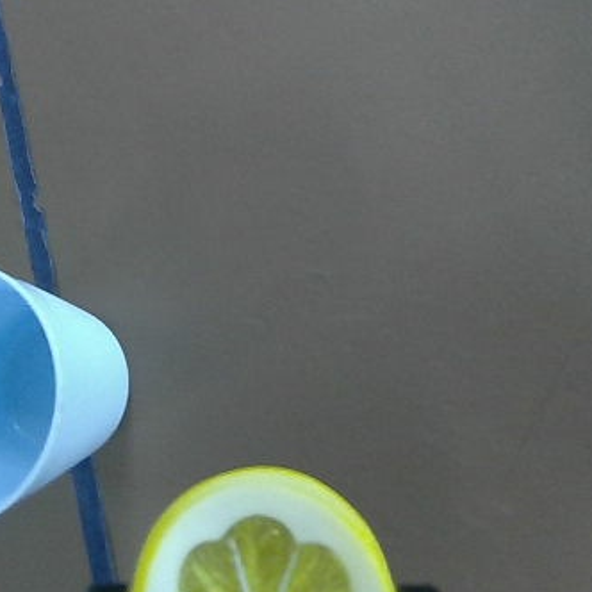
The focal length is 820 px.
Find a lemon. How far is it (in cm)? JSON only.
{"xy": [259, 539], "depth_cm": 13.3}
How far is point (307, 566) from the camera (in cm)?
13.1
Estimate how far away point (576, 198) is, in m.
0.285
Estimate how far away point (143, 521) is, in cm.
30.6
